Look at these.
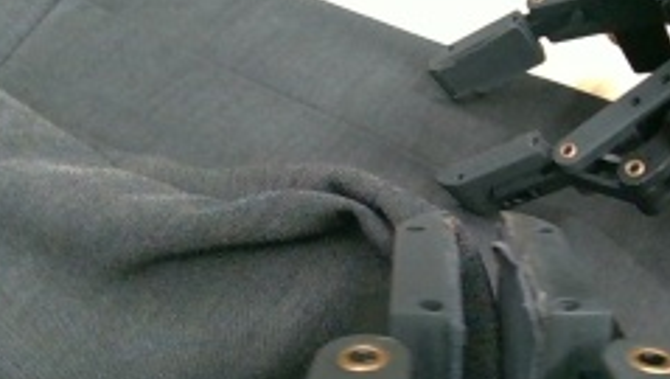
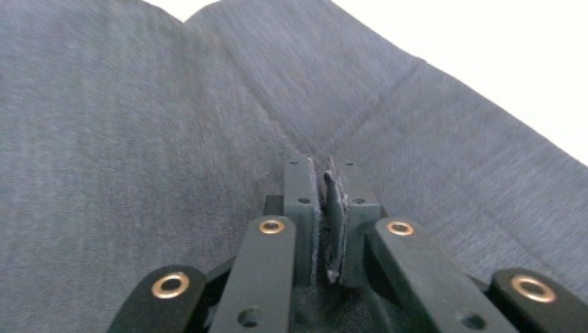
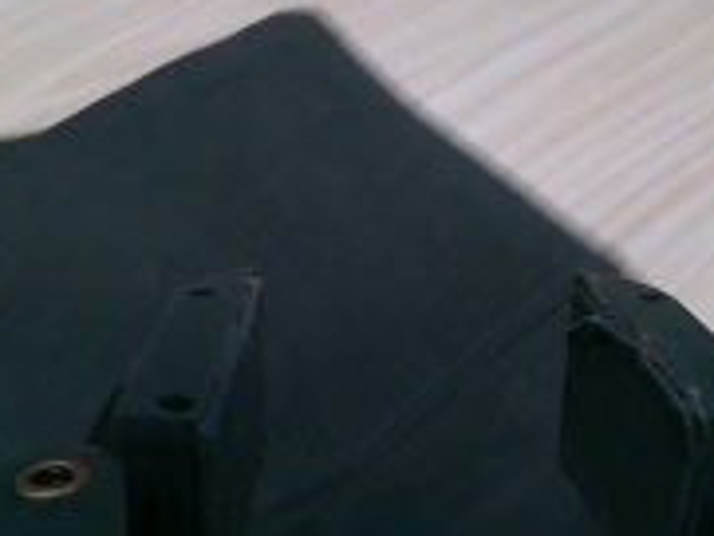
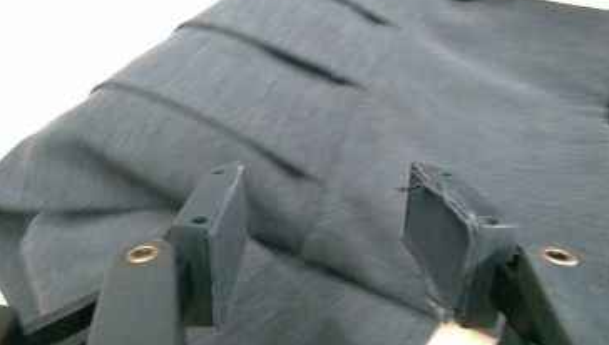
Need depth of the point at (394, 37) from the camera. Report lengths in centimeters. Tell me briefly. The point at (394, 37) is at a depth of 26.9 centimetres.
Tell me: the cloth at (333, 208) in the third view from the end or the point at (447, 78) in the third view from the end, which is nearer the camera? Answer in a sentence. Comparing the cloth at (333, 208) in the third view from the end and the point at (447, 78) in the third view from the end, the smaller distance from the camera belongs to the cloth at (333, 208) in the third view from the end.
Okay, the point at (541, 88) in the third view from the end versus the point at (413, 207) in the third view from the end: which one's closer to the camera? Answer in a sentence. Out of the point at (541, 88) in the third view from the end and the point at (413, 207) in the third view from the end, closest to the camera is the point at (413, 207) in the third view from the end.
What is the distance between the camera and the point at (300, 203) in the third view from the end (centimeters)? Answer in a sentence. The point at (300, 203) in the third view from the end appears at a camera distance of 8.2 centimetres.
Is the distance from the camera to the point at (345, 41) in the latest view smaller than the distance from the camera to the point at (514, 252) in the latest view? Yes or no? no
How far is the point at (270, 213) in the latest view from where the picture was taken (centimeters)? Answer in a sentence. The point at (270, 213) in the latest view has a depth from the camera of 18.5 centimetres.
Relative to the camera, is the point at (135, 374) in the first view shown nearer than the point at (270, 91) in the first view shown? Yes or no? yes
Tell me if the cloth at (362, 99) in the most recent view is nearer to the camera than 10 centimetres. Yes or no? no
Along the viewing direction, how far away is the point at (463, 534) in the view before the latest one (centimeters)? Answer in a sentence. From the lens, the point at (463, 534) in the view before the latest one is about 18.8 centimetres away.
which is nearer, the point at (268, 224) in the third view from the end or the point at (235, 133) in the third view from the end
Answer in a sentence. Depth-wise, of the point at (268, 224) in the third view from the end and the point at (235, 133) in the third view from the end, the nearer is the point at (268, 224) in the third view from the end.
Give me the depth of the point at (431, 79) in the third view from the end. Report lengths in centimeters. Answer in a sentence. The camera depth at the point at (431, 79) in the third view from the end is 16.4 centimetres.
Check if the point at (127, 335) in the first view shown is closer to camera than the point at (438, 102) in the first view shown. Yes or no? yes
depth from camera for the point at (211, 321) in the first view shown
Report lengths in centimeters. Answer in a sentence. The camera's distance to the point at (211, 321) in the first view shown comes out to 17.2 centimetres.
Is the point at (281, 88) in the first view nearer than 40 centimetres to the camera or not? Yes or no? yes
